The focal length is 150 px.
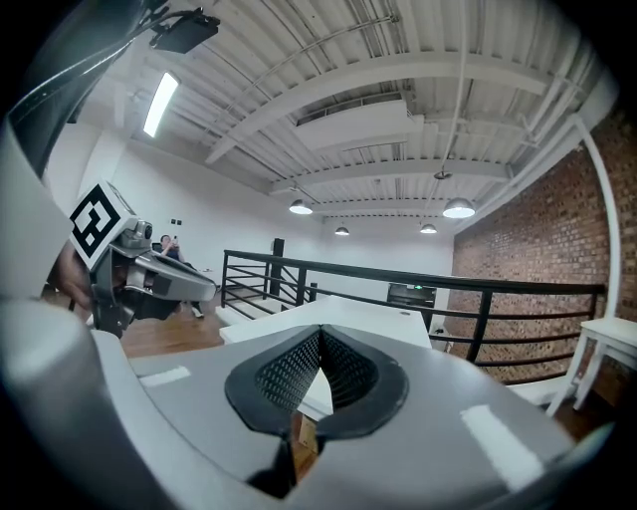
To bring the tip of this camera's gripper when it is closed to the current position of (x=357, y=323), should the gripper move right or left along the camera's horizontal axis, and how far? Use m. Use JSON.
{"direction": "right", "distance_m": 0.169}

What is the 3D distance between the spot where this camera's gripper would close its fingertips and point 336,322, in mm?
568

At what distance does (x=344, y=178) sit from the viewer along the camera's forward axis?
300.3 cm

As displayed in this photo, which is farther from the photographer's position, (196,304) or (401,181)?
(401,181)

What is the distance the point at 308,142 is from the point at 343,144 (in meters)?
0.547

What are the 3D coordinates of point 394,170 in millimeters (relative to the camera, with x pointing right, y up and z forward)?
(1408, 1541, 2490)

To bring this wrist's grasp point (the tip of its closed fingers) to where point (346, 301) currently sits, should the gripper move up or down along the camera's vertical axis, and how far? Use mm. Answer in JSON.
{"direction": "down", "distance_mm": 272}

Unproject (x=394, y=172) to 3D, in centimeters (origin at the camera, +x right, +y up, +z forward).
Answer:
(140.0, 149.5, 248.7)

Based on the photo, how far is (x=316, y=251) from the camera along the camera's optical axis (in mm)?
6572

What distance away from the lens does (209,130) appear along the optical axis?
194.4 centimetres

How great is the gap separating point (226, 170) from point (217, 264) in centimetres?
227.0

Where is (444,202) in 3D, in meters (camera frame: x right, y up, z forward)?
(3.647, 1.449, 3.579)

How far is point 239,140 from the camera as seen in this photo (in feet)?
6.447

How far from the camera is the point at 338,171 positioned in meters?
3.085

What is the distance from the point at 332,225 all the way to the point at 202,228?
17.230ft

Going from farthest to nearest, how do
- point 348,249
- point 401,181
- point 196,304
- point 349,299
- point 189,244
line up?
point 348,249 → point 401,181 → point 189,244 → point 196,304 → point 349,299

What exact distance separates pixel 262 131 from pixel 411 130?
2378 millimetres

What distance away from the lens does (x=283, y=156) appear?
2916 mm

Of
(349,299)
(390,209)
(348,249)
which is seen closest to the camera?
(349,299)

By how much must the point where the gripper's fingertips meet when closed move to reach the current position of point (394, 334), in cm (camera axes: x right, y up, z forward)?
(29.5, -26.7, 40.1)

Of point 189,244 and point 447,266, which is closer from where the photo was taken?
point 189,244

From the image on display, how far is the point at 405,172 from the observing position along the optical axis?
7.818 feet

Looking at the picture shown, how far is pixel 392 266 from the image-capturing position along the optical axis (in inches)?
220.92

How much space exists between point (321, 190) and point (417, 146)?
9.690 feet

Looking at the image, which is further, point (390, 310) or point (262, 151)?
point (262, 151)

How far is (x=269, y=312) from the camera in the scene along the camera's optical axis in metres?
1.525

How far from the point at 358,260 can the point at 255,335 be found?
6.141m
